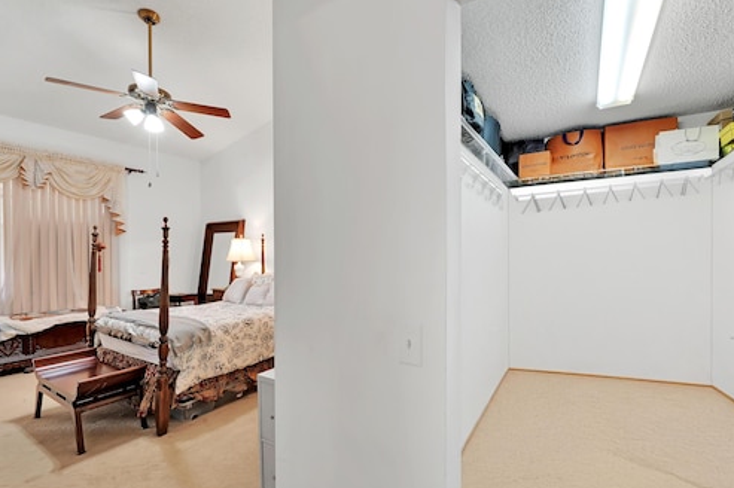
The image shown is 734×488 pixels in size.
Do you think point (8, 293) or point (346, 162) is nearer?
point (346, 162)

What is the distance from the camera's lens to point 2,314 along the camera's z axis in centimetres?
457

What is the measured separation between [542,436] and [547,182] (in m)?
2.39

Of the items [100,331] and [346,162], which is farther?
[100,331]

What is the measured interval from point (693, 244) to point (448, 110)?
344cm

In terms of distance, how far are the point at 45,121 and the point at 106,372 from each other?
359cm

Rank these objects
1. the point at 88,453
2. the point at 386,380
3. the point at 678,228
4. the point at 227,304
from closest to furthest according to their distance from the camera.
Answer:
the point at 386,380, the point at 88,453, the point at 678,228, the point at 227,304

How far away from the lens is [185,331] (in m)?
2.97

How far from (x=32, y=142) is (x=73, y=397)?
385 cm

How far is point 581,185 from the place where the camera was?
11.0 feet

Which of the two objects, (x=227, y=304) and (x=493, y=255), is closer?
(x=493, y=255)

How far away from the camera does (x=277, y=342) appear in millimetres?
1313

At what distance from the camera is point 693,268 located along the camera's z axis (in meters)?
2.96

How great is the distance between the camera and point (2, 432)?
285cm

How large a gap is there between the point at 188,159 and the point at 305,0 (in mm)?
5770

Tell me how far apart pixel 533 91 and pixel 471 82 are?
53 cm

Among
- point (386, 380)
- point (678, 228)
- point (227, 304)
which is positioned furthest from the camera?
point (227, 304)

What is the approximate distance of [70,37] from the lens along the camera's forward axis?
3.44 m

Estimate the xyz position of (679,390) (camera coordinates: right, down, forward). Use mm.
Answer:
(2837, 1326, 2871)

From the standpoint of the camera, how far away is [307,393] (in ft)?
4.06

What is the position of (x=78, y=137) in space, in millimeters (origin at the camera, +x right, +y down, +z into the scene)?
(-3722, -1381, 5189)

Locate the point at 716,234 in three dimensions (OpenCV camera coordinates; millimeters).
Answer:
(3125, -87, 2836)

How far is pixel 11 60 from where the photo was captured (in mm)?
3742
